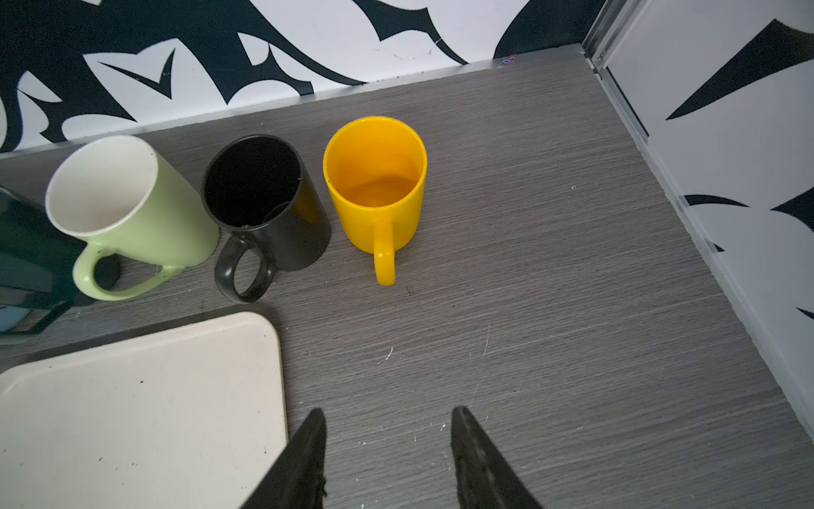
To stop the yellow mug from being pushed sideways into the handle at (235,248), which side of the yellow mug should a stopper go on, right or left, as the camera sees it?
left
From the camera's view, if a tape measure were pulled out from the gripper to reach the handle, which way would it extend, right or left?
left
